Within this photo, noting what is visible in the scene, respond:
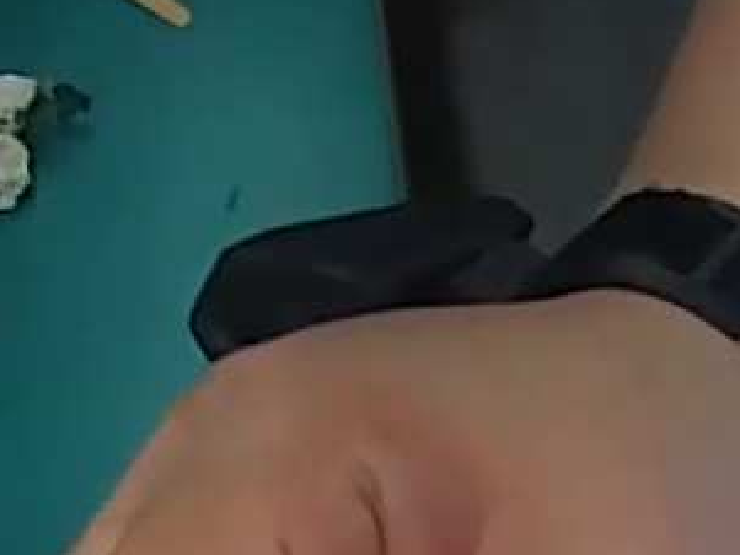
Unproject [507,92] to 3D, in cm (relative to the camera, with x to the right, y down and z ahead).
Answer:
(10.6, -14.2, 120.5)

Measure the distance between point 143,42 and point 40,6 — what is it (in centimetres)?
2.9

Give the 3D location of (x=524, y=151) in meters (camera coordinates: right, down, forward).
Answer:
(0.118, -0.096, 1.195)

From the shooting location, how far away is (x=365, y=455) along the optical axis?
171mm

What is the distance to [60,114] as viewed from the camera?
387mm

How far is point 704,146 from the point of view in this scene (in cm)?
29.8

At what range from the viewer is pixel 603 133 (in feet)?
3.96

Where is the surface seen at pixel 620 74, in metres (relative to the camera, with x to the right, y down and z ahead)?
(0.199, -0.161, 1.240)

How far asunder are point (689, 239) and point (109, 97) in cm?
19.7

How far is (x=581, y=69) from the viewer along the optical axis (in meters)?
1.23

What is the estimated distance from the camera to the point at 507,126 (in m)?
1.20

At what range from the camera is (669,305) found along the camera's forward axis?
217 millimetres

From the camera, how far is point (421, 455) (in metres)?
0.17

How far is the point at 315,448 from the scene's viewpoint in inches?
6.70
